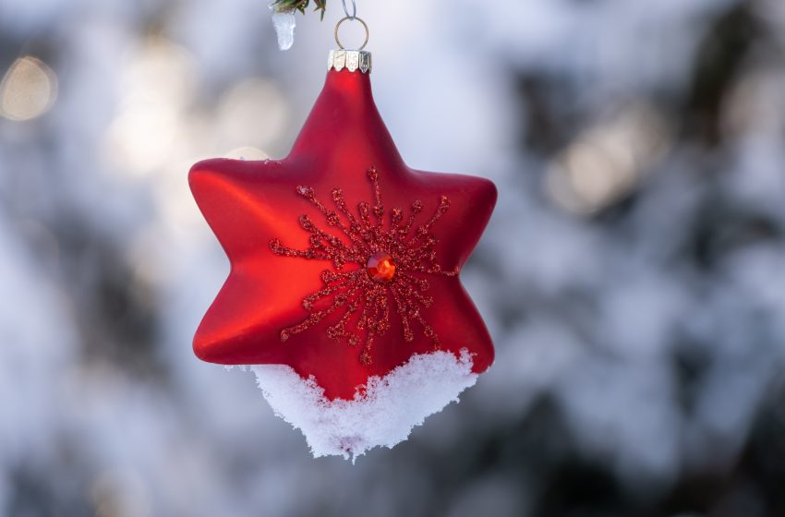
Edge to edge, how wide is the christmas ornament at pixel <344, 274> (millimeters)? Roughly is fine. Leave out the unit.

64

How long is the christmas ornament at pixel <344, 274> from one end to the other (millimeters)? Roughly is fine. Leave out the unit.

105

If I'm looking through this camera, how far away is the christmas ornament at pixel <344, 274> (millimeters)? Roughly is fine. Leave out the unit.

282

